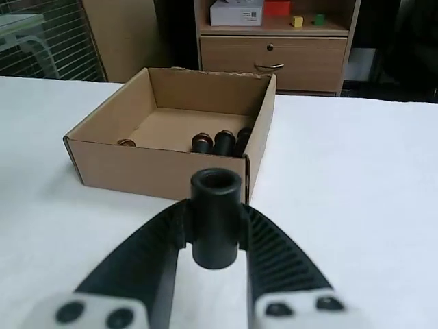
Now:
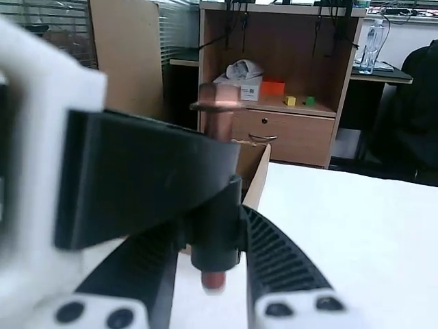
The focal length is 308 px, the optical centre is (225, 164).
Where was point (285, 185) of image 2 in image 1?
[294, 119]
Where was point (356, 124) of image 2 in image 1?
[369, 41]
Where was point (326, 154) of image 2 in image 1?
[338, 79]
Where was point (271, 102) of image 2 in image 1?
[276, 25]
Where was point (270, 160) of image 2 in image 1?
[277, 91]
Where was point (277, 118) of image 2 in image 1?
[283, 43]
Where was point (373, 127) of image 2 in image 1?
[389, 43]
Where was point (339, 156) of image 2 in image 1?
[352, 79]
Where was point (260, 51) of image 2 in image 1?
out of view
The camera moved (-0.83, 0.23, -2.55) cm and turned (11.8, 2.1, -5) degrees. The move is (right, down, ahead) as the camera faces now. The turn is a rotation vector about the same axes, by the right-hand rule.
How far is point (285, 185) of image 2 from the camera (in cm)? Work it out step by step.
Same point in image 1: (294, 119)
Lens distortion: small
With the camera's turn undone = (294, 119) rotated by (-11.8, -2.1, 5) degrees = (283, 188)
Disparity in y = 188 - 185 = 3 px, too small to triangulate
Depth by eye ≈ 40.6 cm
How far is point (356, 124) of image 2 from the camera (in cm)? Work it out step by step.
Same point in image 1: (369, 41)
Lens distortion: small
With the camera's turn undone = (369, 41) rotated by (-11.8, -2.1, 5) degrees = (355, 123)
Disparity in x = 355 - 356 = -1 px, too small to triangulate
Depth by eye ≈ 206.5 cm
